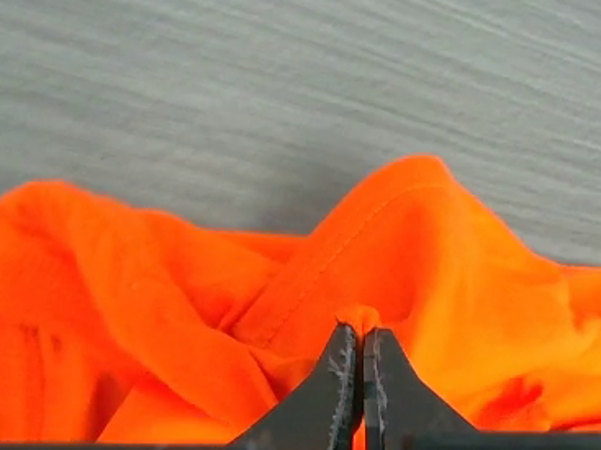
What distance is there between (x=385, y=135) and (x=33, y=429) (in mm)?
191

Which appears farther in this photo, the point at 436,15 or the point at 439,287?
the point at 436,15

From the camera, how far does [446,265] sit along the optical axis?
0.23 metres

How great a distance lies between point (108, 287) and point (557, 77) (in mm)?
260

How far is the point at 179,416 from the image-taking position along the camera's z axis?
0.741 feet

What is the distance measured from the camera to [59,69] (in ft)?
0.89

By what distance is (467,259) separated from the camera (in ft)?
0.80

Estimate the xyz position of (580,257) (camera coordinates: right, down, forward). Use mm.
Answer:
(147, 17, 324)

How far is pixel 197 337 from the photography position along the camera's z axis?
227 millimetres

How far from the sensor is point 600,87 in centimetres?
35.4

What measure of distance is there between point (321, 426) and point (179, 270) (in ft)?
0.54

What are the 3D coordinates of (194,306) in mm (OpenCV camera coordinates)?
(-39, 30, 242)

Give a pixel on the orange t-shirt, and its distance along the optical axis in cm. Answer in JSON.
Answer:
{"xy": [542, 342], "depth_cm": 25.8}

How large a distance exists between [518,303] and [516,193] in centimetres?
8.3

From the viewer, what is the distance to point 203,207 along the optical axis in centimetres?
27.5

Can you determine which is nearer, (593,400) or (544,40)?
(593,400)

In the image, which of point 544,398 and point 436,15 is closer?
point 544,398

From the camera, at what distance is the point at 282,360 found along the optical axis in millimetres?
222
